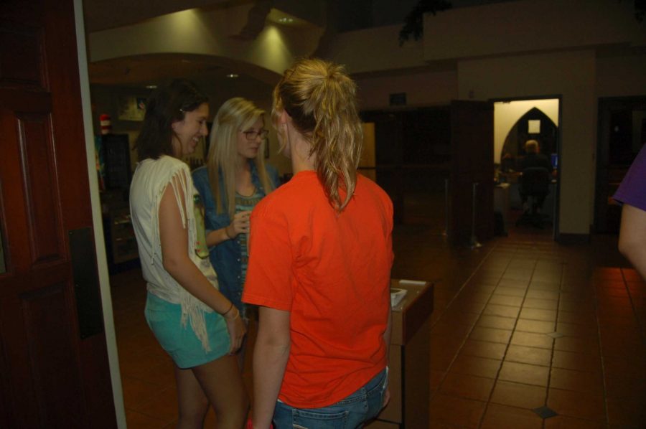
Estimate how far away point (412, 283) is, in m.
2.311
